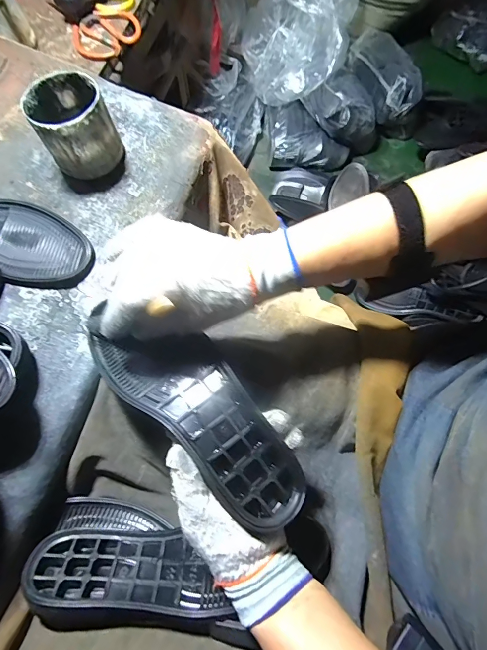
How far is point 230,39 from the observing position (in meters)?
1.091

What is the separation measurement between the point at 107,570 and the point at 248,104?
1258 millimetres

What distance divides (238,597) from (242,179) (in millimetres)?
518

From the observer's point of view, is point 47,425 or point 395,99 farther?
point 395,99

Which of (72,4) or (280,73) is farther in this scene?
(280,73)

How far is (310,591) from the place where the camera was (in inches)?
12.00

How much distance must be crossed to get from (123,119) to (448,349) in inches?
20.77

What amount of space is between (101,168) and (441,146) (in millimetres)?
1001

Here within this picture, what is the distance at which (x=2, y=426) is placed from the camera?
1.306 ft

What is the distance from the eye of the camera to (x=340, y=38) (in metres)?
0.972

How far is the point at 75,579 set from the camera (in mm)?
349

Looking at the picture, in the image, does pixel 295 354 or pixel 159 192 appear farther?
pixel 159 192

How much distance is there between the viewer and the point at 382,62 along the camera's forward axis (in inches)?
41.99

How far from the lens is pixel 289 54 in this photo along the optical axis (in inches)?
42.41

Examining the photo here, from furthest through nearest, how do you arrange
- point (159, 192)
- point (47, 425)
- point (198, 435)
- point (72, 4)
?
point (72, 4) → point (159, 192) → point (47, 425) → point (198, 435)

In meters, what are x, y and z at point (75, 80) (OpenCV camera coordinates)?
(-0.207, -0.302, 0.448)

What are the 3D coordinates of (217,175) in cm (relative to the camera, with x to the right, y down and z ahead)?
(-3.7, -21.4, 52.0)

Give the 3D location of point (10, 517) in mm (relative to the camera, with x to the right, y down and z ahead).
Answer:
(-230, 190, 359)

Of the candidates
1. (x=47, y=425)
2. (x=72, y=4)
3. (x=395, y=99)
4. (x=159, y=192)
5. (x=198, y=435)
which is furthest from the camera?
(x=395, y=99)

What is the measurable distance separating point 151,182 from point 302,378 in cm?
31.8

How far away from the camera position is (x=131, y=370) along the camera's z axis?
1.258 feet

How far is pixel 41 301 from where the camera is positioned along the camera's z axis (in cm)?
43.3

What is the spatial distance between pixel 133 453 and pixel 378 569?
0.277 m
